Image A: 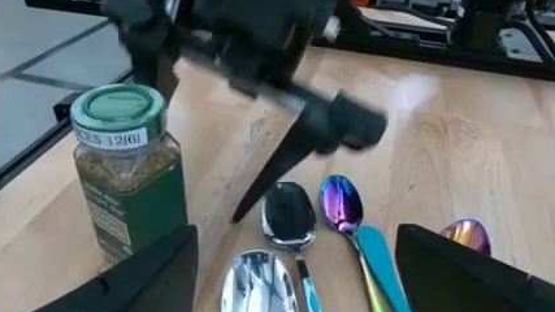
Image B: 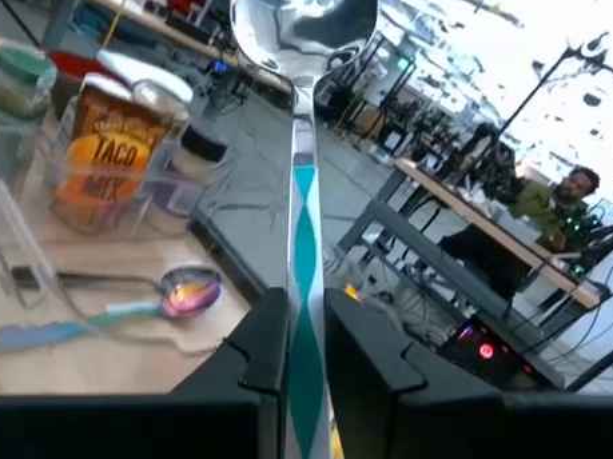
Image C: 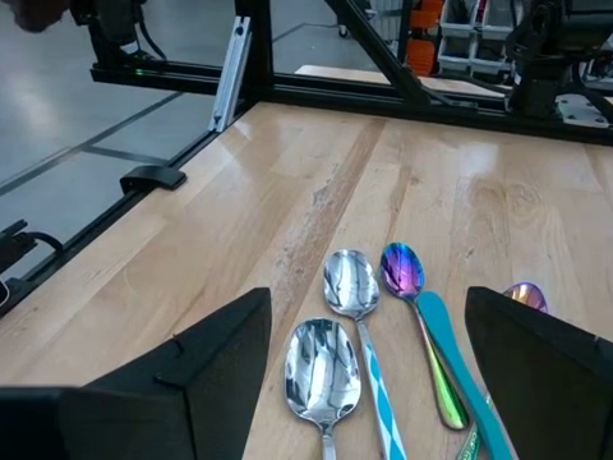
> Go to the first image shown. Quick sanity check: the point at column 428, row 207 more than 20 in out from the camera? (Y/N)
N
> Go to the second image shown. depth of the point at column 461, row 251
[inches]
Roughly 109.3 in.
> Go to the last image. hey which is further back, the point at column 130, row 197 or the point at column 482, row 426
The point at column 130, row 197 is further away.
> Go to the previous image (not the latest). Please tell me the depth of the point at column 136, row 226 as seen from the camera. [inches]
Looks like 15.7 in.
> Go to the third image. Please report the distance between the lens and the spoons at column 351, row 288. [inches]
I'd say 10.6 in.
